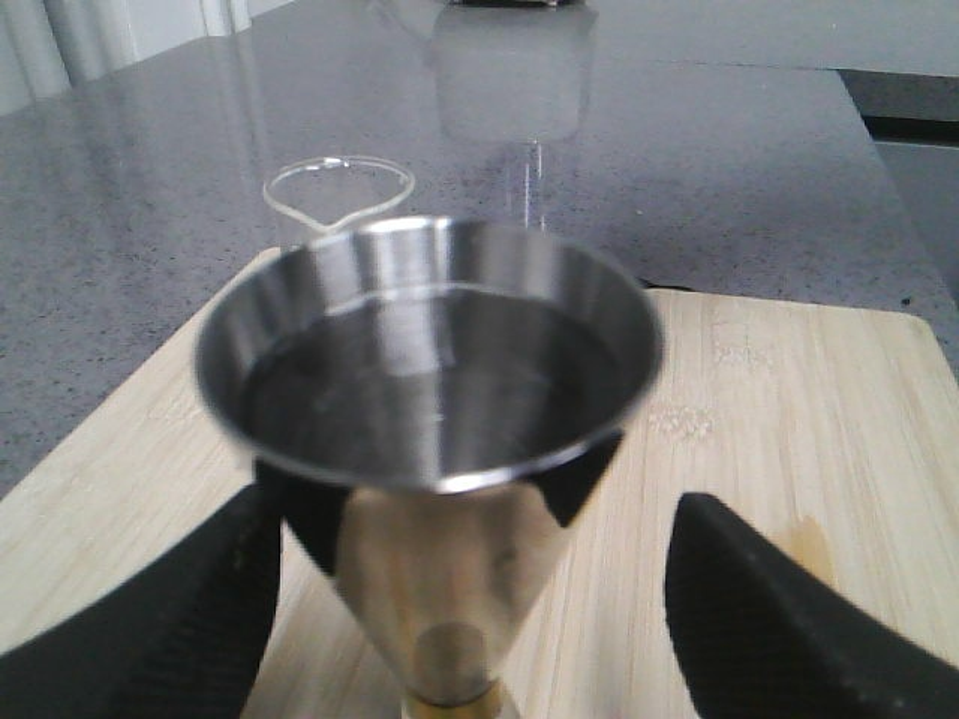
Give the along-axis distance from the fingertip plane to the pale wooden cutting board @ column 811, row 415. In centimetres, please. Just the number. 11.4
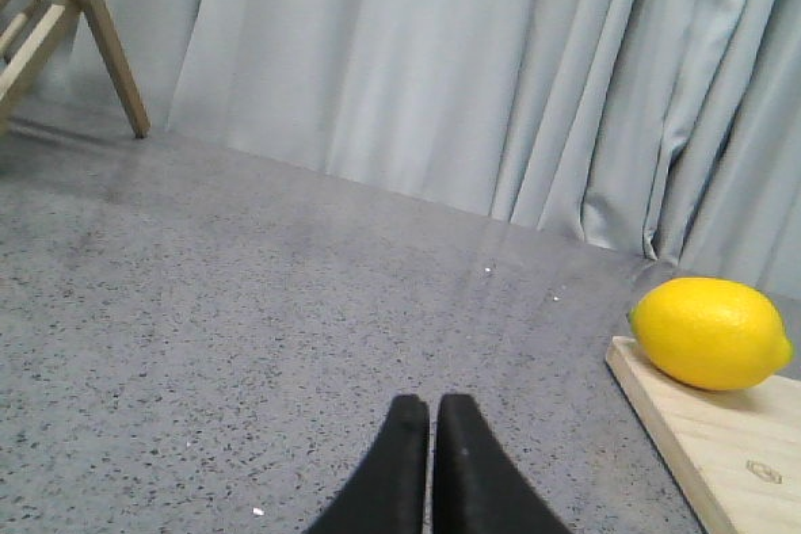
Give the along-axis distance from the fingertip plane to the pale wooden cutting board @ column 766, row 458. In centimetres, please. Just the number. 18.6
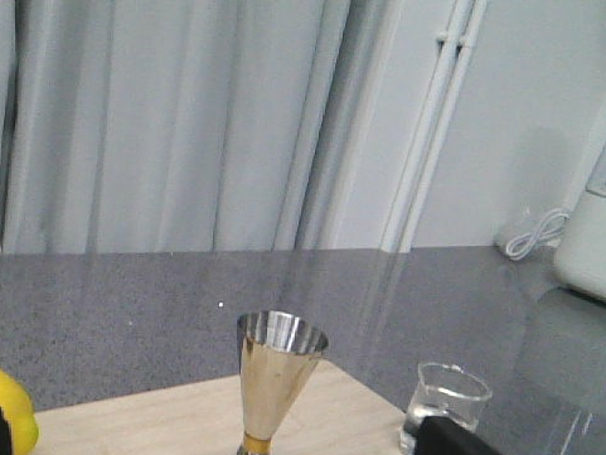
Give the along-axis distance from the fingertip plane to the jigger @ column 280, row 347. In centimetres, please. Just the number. 18.7
